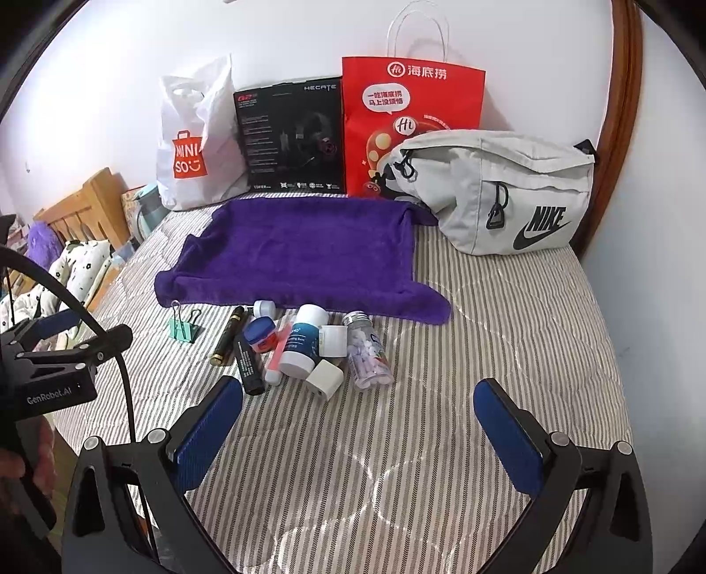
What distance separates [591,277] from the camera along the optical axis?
0.496 meters

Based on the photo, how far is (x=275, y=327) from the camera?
288 mm

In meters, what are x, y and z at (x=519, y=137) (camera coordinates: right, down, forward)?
(0.262, -0.265, 0.327)

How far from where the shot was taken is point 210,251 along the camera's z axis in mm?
392

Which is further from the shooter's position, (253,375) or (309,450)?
(253,375)

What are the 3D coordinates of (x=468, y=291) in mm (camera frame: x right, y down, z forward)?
(148, -12, 345)

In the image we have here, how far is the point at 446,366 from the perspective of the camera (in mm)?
278

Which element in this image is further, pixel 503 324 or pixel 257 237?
pixel 257 237

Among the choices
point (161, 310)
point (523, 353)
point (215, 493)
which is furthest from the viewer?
point (161, 310)

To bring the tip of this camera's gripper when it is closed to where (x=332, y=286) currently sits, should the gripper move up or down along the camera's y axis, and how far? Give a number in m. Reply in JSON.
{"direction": "up", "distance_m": 0.055}

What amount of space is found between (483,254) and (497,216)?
6.8 centimetres

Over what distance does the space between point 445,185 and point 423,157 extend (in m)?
0.053

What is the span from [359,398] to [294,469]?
0.096 meters

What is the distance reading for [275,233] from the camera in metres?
0.426

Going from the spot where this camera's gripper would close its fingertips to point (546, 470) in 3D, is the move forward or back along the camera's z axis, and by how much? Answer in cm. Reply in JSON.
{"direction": "back", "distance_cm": 7.6}

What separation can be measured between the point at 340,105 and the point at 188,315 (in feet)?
1.351

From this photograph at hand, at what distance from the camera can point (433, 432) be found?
0.759 feet

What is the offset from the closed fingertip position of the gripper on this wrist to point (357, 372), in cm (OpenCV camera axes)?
(-0.3, 3.3, 12.6)

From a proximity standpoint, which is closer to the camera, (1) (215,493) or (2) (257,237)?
(1) (215,493)

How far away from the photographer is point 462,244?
383 mm

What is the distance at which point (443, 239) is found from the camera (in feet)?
1.372

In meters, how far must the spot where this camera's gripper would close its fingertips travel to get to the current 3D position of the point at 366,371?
0.125

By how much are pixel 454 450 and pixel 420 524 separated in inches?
3.12

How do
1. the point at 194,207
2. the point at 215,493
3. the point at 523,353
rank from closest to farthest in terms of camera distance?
1. the point at 215,493
2. the point at 523,353
3. the point at 194,207

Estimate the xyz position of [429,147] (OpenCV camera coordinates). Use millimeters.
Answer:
(99, -211, 324)

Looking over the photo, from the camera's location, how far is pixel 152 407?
0.785ft

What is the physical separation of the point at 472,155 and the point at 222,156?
1.481 ft
